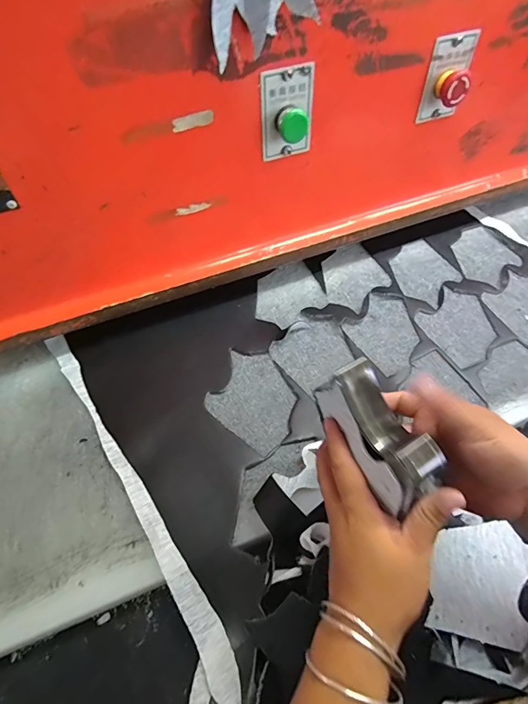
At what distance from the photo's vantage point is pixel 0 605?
14.53 inches

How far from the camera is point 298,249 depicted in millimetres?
560

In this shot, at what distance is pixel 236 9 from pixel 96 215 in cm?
23.7

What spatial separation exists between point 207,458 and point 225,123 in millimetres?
367

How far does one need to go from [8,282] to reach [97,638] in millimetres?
385

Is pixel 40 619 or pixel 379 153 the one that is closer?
pixel 40 619

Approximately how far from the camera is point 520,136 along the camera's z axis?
606mm

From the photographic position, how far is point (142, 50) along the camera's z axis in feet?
1.115

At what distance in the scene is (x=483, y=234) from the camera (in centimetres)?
66.2

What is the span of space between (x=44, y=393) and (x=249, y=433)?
27.0 cm

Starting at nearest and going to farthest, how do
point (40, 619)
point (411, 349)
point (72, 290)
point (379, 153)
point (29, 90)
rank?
point (29, 90) → point (40, 619) → point (72, 290) → point (411, 349) → point (379, 153)

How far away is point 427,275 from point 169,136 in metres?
0.426

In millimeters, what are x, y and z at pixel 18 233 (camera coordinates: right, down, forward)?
(-257, -124, 409)

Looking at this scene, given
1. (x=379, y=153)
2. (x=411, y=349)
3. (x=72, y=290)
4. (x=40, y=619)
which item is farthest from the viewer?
(x=379, y=153)

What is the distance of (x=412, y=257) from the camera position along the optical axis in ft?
2.093

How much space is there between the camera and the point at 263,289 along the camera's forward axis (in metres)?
0.603

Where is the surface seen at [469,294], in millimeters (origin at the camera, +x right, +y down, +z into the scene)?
(309, -86, 586)

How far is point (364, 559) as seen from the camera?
270 millimetres

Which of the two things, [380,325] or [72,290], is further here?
[380,325]

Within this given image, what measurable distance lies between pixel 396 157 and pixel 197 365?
519 millimetres

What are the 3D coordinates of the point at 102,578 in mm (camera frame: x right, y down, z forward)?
(-158, 222, 383)

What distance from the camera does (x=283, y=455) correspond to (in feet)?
1.475
